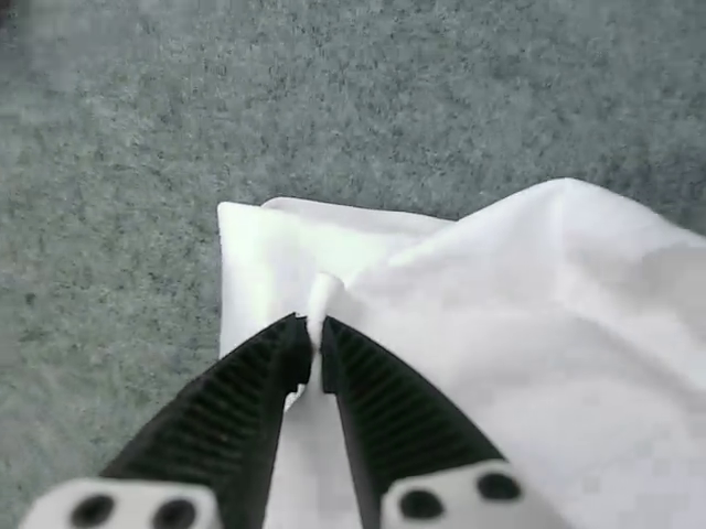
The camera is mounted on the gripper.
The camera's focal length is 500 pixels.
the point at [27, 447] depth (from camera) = 217 millimetres
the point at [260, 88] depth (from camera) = 184 millimetres
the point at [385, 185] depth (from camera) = 178 millimetres
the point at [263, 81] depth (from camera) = 183 millimetres
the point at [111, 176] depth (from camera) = 198 millimetres
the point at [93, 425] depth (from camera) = 210 millimetres
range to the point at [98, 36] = 194 millimetres
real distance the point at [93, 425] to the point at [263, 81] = 157 millimetres
